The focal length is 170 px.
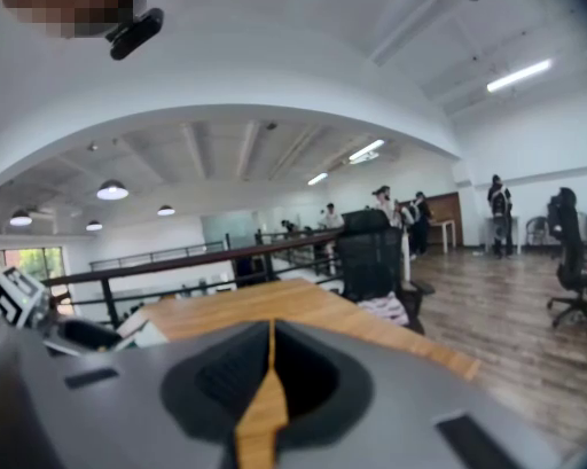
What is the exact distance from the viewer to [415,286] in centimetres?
96.4

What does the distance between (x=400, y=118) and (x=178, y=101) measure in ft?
8.87

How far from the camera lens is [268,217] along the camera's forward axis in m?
5.79

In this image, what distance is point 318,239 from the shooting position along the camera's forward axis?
1.45 m

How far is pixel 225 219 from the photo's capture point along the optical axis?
568.3cm

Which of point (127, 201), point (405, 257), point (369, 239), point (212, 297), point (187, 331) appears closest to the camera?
point (187, 331)

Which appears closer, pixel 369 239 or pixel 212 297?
pixel 212 297

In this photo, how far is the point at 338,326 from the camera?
528mm

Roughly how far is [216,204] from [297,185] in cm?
286.4

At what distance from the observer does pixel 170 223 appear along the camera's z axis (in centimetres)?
486.6

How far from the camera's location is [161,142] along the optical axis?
3323mm

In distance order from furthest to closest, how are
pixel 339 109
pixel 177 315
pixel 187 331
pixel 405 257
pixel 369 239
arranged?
1. pixel 405 257
2. pixel 339 109
3. pixel 369 239
4. pixel 177 315
5. pixel 187 331

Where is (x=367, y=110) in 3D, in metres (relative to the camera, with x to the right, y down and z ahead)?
(0.908, -1.456, 1.748)

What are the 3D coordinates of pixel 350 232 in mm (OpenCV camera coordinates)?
(444, -18, 1333)

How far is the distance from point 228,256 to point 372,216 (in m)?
1.12

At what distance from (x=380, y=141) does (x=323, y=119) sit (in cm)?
311.2

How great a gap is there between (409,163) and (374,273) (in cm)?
476.0

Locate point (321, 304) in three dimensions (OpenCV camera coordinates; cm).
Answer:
(12.2, 29.3, 69.9)

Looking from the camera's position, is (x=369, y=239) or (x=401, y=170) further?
(x=401, y=170)

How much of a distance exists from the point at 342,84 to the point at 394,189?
402.5cm

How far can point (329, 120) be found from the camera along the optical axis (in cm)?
166.9

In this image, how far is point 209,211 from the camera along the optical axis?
17.466 feet

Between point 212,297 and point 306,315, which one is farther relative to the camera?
point 212,297
